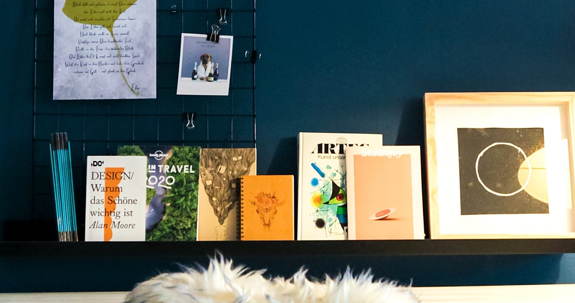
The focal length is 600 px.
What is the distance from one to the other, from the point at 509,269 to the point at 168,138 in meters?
1.17

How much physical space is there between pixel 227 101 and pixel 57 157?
543 millimetres

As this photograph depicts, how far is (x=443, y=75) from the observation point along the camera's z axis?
6.48 feet

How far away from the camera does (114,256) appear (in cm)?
180

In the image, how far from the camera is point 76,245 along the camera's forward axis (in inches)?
68.6

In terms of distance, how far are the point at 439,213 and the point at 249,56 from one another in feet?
2.57

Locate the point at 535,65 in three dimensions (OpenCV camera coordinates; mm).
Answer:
(806, -278, 1974)

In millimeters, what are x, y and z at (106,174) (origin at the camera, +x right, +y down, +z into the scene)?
(-535, 69, 1792)

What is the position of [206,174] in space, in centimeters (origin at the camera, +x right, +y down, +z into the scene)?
(-25, 7, 184)

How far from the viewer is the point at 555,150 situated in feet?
6.22

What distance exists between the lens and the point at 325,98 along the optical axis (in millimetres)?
1958

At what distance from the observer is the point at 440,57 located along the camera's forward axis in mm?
1979

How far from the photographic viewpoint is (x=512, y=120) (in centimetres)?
191

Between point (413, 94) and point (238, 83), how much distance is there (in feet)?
1.86

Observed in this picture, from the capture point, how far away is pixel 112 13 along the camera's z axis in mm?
1949

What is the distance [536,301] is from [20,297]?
1447 mm

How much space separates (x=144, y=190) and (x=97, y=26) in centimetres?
56

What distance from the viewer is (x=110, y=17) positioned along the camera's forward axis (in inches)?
76.7
